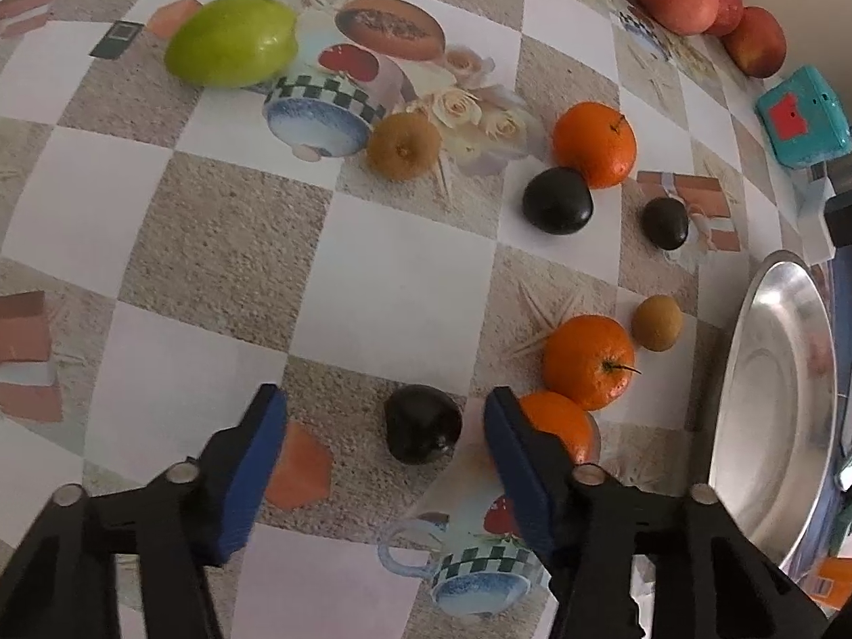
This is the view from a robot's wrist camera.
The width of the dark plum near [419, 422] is 2.5 cm.
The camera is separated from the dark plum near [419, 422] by 12.5 cm.
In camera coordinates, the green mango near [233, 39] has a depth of 12.4 cm.
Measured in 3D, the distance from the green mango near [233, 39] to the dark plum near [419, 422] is 14.6 cm.
